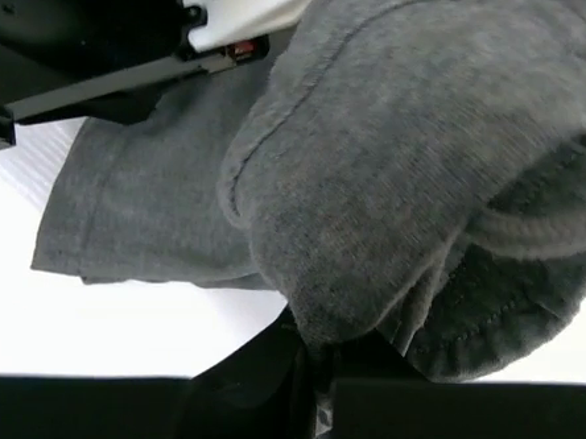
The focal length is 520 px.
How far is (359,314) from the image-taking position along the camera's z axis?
100mm

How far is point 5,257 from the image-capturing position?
27.5 cm

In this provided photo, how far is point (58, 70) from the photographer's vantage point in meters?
0.162

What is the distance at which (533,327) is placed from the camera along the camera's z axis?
6.79 inches

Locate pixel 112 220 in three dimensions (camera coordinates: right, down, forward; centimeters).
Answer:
(-8.8, 0.1, 26.7)

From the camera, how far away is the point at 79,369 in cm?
29.2

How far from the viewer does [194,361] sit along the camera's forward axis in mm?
300

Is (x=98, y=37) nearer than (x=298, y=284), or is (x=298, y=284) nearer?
(x=298, y=284)

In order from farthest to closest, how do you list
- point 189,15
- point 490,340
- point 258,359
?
point 490,340
point 189,15
point 258,359

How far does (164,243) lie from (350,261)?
183mm

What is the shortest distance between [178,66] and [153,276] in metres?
0.138

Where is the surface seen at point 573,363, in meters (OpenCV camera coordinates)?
(0.196, 0.101, 0.342)

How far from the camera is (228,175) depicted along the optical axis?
0.120m

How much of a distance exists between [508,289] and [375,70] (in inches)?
4.14

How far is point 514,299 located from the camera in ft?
0.574

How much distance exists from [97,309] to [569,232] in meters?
0.243

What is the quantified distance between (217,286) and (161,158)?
75mm

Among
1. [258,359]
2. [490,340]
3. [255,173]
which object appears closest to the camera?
[258,359]

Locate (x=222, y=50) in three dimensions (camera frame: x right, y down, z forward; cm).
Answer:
(-2.1, -5.1, 15.9)

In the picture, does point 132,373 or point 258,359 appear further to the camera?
point 132,373

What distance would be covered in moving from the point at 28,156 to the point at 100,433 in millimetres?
264

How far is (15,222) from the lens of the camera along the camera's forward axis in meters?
0.272

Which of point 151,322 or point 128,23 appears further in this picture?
point 151,322
